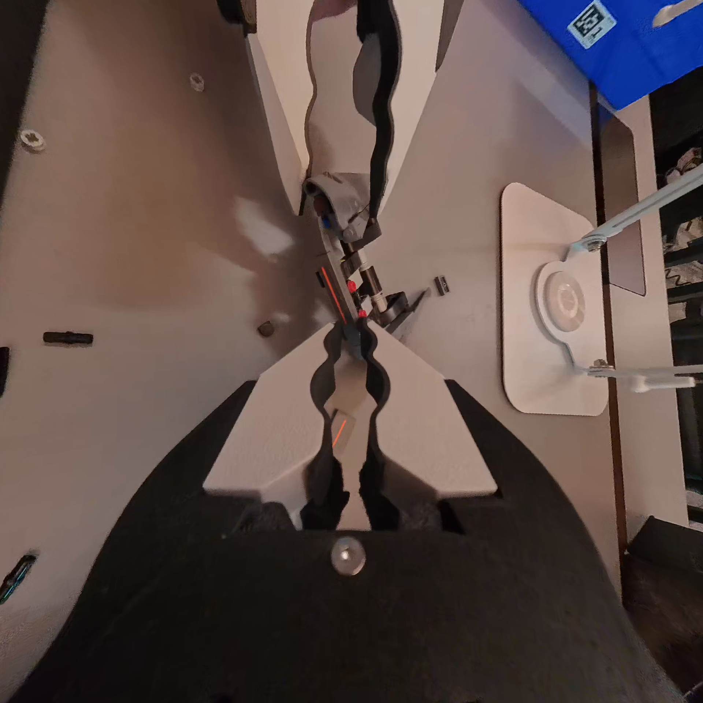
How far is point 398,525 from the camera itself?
199 mm

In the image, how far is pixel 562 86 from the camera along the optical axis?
360 mm

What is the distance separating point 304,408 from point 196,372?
104mm

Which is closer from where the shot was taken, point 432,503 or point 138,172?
point 432,503

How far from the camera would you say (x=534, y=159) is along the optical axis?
31.9cm

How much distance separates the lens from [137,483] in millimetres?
144

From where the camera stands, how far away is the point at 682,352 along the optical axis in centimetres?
90.1

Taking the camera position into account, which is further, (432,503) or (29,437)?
(29,437)

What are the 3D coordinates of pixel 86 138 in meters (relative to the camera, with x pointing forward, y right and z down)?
(0.148, -0.134, -0.107)

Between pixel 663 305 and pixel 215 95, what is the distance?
0.59m

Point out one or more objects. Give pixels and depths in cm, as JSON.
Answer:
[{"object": "white sticker", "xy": [591, 21], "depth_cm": 33.6}, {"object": "blue bin", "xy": [639, 64], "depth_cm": 36.2}]

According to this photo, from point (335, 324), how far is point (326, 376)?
0.105 feet

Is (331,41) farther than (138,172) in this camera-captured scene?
Yes

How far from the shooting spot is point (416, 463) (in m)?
0.07

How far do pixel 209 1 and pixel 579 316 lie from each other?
39.0 centimetres

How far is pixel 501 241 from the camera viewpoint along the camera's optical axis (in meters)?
0.28

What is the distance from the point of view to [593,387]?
0.32 m

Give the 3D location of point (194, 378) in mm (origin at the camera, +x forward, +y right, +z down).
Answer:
(159, -85, 14)
